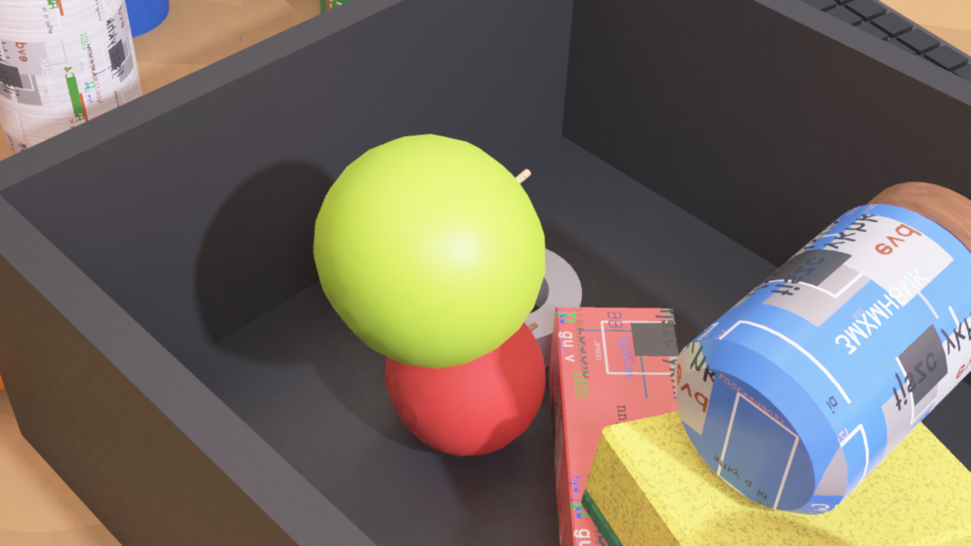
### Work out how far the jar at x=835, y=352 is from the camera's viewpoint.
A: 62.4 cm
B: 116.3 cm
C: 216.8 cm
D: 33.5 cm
D

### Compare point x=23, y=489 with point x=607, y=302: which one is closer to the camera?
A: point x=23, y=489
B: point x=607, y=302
A

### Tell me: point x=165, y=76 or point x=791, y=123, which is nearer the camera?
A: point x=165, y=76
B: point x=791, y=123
B

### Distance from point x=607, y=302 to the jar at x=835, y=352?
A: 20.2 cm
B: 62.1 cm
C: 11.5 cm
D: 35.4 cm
A

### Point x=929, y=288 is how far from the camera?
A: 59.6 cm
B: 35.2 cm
B

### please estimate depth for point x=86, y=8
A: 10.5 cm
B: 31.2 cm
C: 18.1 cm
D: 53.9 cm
D

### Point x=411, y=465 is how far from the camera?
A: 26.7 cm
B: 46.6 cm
B

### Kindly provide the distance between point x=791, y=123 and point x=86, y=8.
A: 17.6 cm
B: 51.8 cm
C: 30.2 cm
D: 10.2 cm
C

